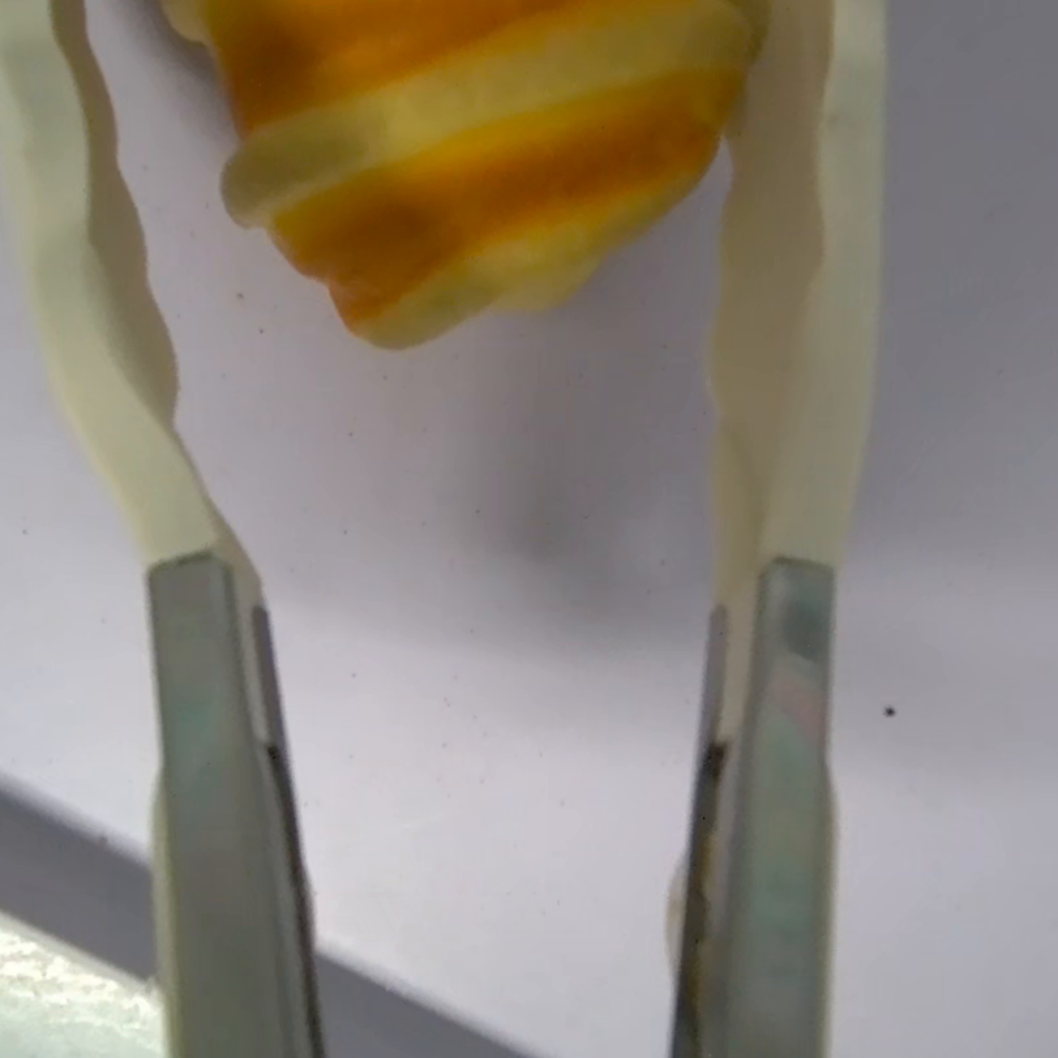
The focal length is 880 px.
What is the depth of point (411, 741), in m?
0.145
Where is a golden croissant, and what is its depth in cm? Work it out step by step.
Position in the image: (471, 35)
Edges: (227, 97), (735, 97)
Span in the image = 735 - 227 = 508 px
Real span ~ 5.8 cm
Distance from the camera = focal length * real span / span in the image = 880 * 5.8 / 508 = 10.0 cm
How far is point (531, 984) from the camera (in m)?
0.158
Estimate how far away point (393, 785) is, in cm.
14.6
